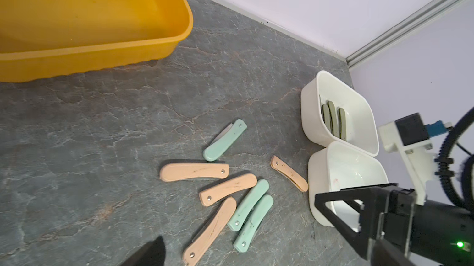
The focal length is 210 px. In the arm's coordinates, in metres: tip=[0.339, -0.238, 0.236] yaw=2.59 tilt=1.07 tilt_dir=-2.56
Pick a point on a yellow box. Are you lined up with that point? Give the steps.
Yellow box: pixel (60, 11)
Spot straight below the gripper: (147, 246)
Offset right in the image ≈ -0.155 m
Offset up in the image ≈ 0.248 m
Image right, in the arm's axes = (cos(yaw), sin(yaw)) = (cos(2.59), sin(2.59)) = (-0.852, 0.524)
Image up, in the arm's axes = (-sin(yaw), cos(yaw)) = (-0.524, -0.852)
Move = offset right × image right + offset up × image up = -0.155 × (-0.852, 0.524) + 0.248 × (-0.524, -0.852) = (0.002, -0.293) m
Target = tip + move = (0.339, -0.238) + (0.002, -0.293) = (0.341, -0.531) m
Length of the move = √(0.002² + (-0.293)²) = 0.293 m
Lined up (within 0.02 m)? 0.293 ≥ 0.02, so no
